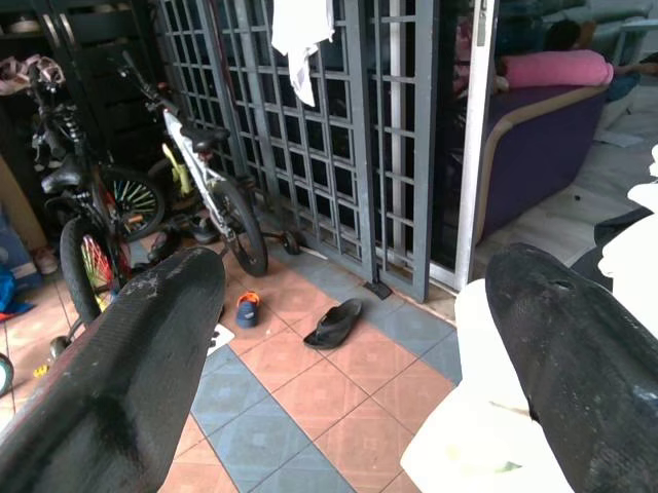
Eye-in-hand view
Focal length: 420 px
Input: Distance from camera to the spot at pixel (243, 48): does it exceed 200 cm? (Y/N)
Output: N
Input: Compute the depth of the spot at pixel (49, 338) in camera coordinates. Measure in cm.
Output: 132.7
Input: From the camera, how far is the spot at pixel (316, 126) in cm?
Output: 133.6
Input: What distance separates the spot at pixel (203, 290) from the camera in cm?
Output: 8.5
